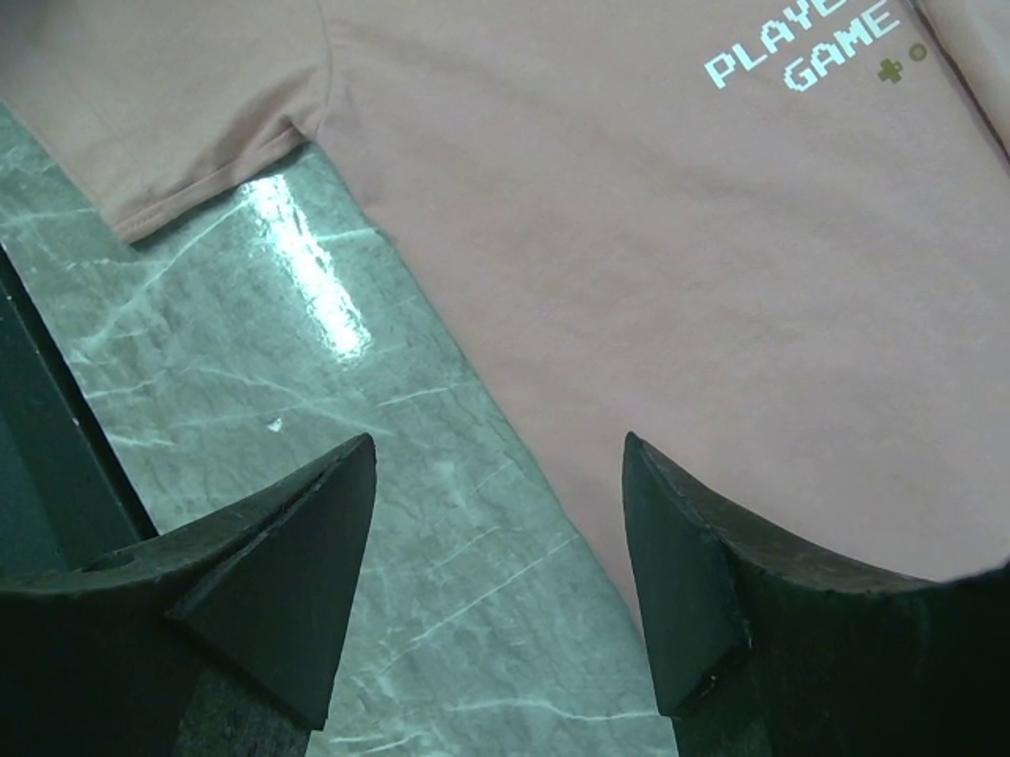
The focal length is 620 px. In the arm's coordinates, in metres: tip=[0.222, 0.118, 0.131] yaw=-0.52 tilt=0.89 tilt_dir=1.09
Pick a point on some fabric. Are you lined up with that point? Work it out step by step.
Fabric: at (703, 227)
Going straight down, the gripper lands at: (522, 422)
Gap right in the image ≈ 0.079 m
Gap up in the image ≈ 0.084 m
Image right, in the arm's axes = (cos(yaw), sin(yaw)) = (cos(-0.52), sin(-0.52)) = (0.868, -0.497)
Image up, in the arm's axes = (-sin(yaw), cos(yaw)) = (0.497, 0.868)
Move = gap right × image right + gap up × image up = 0.079 × (0.868, -0.497) + 0.084 × (0.497, 0.868) = (0.110, 0.034) m
Target = tip + move = (0.222, 0.118) + (0.110, 0.034) = (0.332, 0.152) m
Length of the move = √(0.110² + 0.034²) = 0.115 m
Lined up (within 0.02 m)? 0.115 ≥ 0.02, so no
